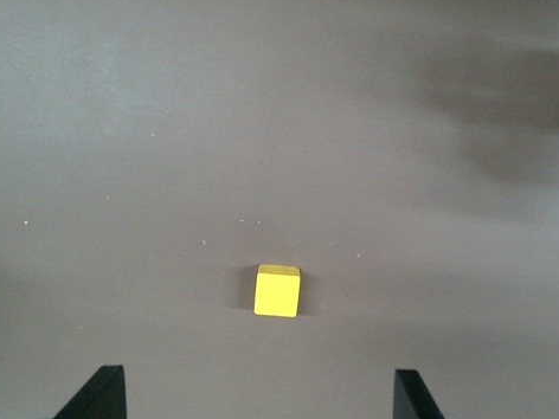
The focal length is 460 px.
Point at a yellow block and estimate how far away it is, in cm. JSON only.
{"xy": [277, 290], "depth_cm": 52.8}
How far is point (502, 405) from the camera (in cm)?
60.3
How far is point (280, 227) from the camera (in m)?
0.568
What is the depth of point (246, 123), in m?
0.552
